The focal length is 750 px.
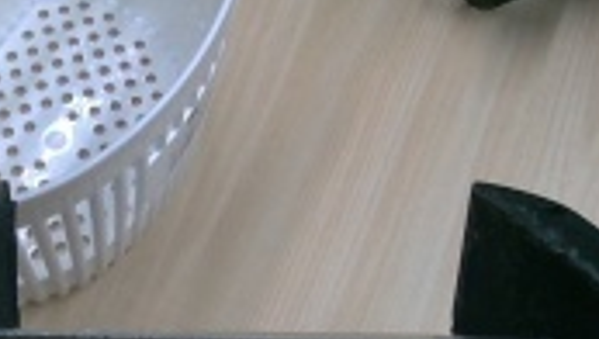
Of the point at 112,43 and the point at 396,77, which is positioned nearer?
the point at 112,43

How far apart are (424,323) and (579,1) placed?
16.8 cm

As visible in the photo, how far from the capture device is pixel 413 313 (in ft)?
0.903

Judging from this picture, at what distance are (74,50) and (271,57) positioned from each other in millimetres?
81

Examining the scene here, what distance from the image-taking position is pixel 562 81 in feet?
1.088

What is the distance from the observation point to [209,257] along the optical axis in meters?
0.270

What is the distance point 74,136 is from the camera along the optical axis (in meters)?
0.278

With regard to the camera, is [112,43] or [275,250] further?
[112,43]

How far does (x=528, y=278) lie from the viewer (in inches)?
3.65

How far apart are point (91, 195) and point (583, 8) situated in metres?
0.252

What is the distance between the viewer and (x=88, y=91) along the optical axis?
0.944 ft

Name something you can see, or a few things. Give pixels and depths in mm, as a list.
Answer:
- worktop (406, 147): 305 mm

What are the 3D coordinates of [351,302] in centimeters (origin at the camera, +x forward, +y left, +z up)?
(27.2, -1.7, -4.7)

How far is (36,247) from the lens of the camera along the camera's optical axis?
19.5 centimetres

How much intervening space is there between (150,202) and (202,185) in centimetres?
5.0

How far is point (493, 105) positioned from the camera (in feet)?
1.051

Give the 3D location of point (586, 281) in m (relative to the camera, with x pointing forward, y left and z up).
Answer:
(0.082, -0.028, -0.011)
